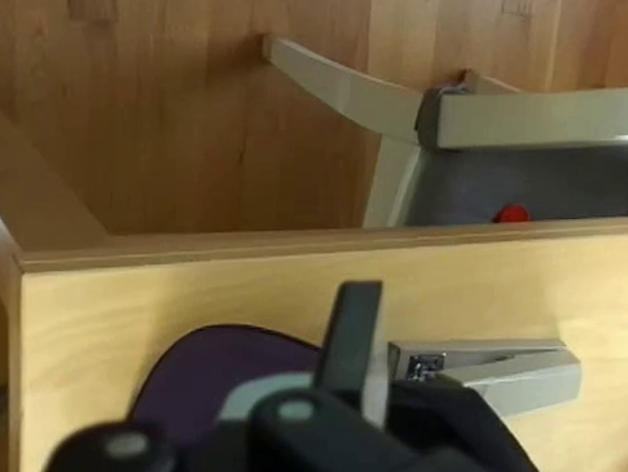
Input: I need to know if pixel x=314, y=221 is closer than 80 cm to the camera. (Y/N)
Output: N
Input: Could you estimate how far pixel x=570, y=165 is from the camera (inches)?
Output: Its depth is about 35.8 in.
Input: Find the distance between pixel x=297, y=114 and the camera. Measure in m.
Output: Pixel x=297, y=114 sits about 1.401 m away.
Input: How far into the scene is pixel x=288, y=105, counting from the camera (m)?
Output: Approximately 1.391 m.
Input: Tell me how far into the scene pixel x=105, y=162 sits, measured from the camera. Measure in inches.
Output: That's 51.6 in.
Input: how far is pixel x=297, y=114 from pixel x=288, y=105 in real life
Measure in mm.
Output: Just about 20 mm.
